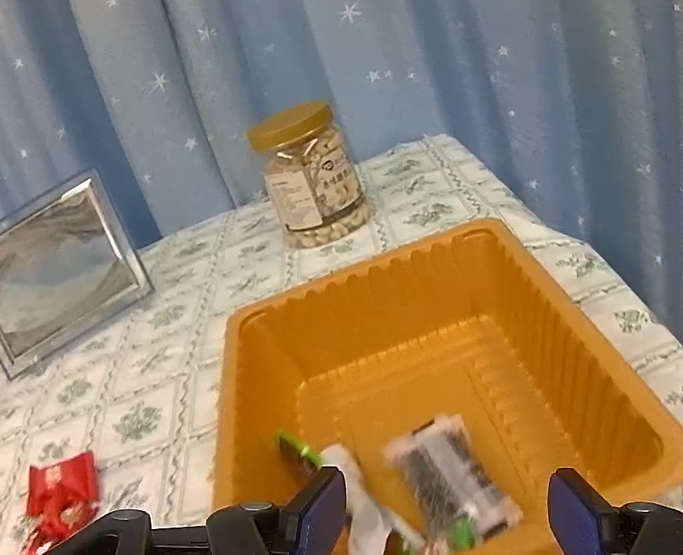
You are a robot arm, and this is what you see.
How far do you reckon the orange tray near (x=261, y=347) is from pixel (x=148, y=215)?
21.7 in.
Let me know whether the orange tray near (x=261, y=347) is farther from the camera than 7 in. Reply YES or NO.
YES.
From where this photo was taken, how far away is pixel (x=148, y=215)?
35.4 in.
